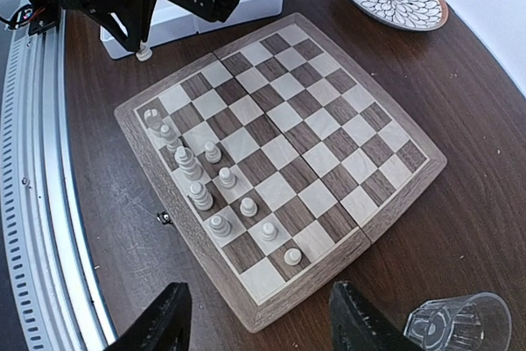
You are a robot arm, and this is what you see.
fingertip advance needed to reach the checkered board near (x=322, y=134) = 22.6 centimetres
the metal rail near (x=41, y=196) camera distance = 30.1 centimetres
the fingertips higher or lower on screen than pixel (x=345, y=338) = higher
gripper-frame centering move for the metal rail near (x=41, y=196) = 27.0 centimetres to the left and 9.8 centimetres down
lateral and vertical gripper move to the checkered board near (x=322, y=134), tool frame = 6.9 centimetres to the right and 3.2 centimetres down
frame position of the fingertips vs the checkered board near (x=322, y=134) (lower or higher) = lower
